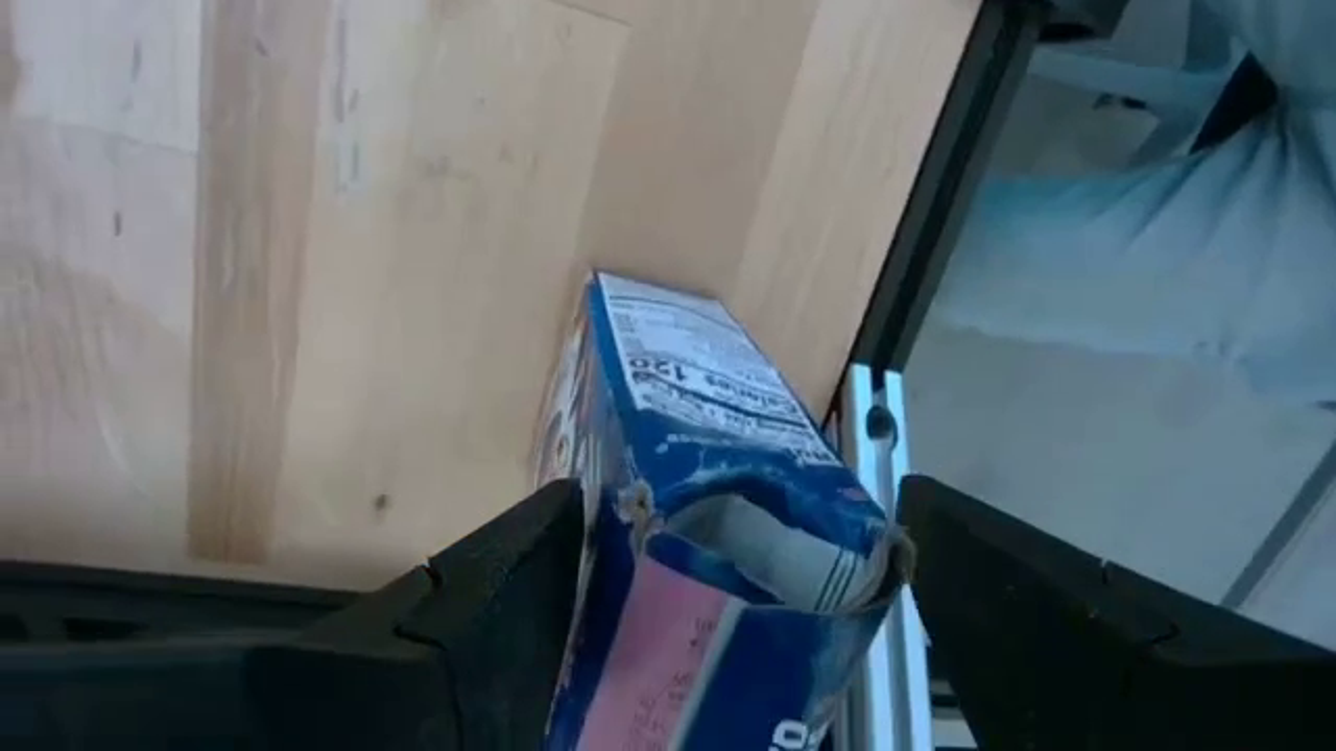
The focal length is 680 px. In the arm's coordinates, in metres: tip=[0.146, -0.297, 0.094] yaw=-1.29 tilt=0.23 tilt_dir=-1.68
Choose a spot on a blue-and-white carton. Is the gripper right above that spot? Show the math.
Blue-and-white carton: pixel (740, 570)
Going straight down, the gripper lands at: (736, 500)
Gap right in the image ≈ -0.008 m
Gap up in the image ≈ 0.009 m (measured in the arm's xy plane; from this camera angle, the point appears below the landing spot)
Image right, in the arm's axes = (cos(yaw), sin(yaw)) = (cos(-1.29), sin(-1.29)) = (0.277, -0.961)
Image up, in the arm's axes = (-sin(yaw), cos(yaw)) = (0.961, 0.277)
Move = gap right × image right + gap up × image up = -0.008 × (0.277, -0.961) + 0.009 × (0.961, 0.277) = (0.006, 0.010) m
Target = tip + move = (0.146, -0.297) + (0.006, 0.010) = (0.152, -0.287) m
Length of the move = √(0.006² + 0.010²) = 0.012 m
Lined up (within 0.02 m)? 0.012 < 0.02, so yes
